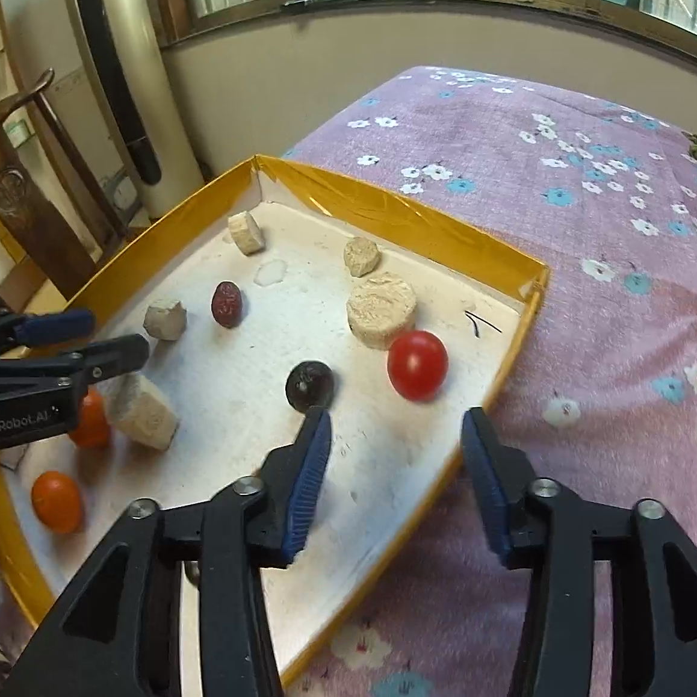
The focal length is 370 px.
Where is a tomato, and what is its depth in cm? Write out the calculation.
Position in the image: (417, 365)
Opposite edges: (418, 329), (418, 402)
Span in pixels = 402 - 329 = 73 px
Actual span ≈ 3.3 cm
Distance = focal length * actual span / span in pixels = 370 * 3.3 / 73 = 16.7 cm
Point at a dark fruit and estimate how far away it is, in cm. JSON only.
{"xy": [309, 386], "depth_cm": 16.3}
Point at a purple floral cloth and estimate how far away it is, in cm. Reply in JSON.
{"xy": [666, 280], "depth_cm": 21.4}
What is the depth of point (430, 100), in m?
0.403
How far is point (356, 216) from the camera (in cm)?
23.5
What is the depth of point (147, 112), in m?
1.156
